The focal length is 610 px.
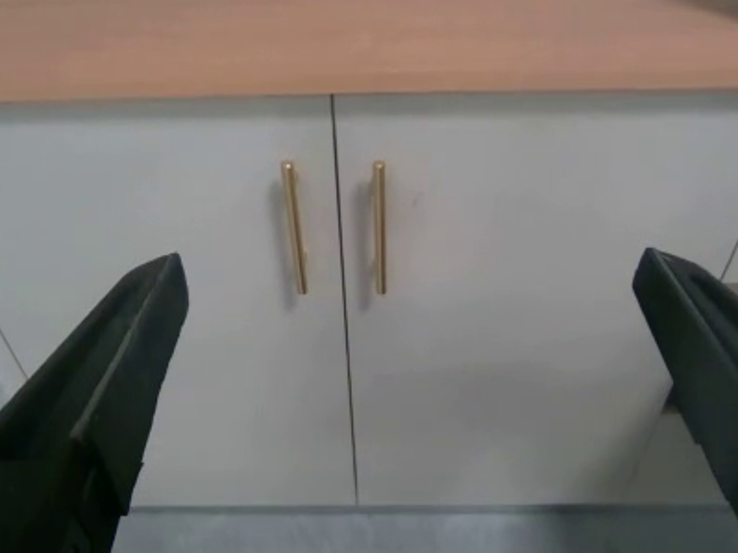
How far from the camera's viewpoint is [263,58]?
20.51 inches

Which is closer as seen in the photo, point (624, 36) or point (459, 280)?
point (624, 36)

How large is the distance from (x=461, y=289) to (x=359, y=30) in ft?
0.905

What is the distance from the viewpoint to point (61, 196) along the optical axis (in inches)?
22.59

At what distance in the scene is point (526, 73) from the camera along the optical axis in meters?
0.489

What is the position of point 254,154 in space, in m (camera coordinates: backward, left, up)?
(-0.544, 0.101, 0.107)

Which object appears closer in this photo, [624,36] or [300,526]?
[624,36]

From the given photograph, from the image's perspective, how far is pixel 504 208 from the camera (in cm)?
58.4

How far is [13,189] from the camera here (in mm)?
568

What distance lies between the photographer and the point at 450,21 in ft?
1.998

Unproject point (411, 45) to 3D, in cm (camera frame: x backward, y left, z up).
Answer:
(-54.2, -3.7, 20.2)

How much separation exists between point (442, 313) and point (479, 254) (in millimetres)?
89

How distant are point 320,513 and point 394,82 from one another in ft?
2.654

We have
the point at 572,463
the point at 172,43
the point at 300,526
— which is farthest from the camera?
the point at 300,526

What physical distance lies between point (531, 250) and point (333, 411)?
1.102ft

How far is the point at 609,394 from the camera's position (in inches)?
30.27

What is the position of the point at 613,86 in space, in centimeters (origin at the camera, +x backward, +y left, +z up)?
(-49.5, -19.5, 15.2)

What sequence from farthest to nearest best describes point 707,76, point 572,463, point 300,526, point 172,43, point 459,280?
1. point 300,526
2. point 572,463
3. point 459,280
4. point 172,43
5. point 707,76

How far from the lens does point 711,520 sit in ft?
3.352

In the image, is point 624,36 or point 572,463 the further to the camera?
point 572,463

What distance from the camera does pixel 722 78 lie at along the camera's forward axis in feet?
1.616

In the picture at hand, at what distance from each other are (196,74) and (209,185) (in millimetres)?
105

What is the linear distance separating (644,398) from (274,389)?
0.468 m
